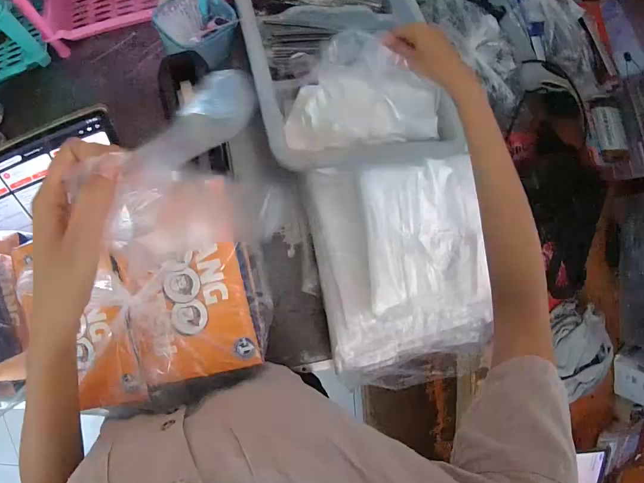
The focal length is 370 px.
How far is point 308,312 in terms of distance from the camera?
0.513m

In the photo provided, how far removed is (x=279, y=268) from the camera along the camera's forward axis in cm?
51.4

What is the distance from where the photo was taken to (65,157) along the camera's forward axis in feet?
0.547

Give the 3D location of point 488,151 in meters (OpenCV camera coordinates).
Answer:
(0.171, -0.089, 0.336)

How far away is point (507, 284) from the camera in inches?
12.50

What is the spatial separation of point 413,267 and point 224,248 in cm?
31.1

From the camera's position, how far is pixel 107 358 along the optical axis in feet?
0.903

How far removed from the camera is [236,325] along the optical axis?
1.024ft

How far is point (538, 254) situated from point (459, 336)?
290mm

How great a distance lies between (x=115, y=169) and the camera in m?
0.178

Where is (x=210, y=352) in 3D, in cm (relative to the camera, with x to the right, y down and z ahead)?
(-9.6, 9.8, 30.2)

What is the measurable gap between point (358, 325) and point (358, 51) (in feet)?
1.186

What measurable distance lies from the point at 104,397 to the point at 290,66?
47.1cm

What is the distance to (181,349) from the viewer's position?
29.4 cm

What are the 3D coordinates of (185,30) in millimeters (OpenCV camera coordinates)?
(-164, -290, 413)

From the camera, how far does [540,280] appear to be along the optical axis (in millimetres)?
304

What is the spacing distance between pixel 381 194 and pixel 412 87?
151 millimetres

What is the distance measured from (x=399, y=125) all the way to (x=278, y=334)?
0.331 m
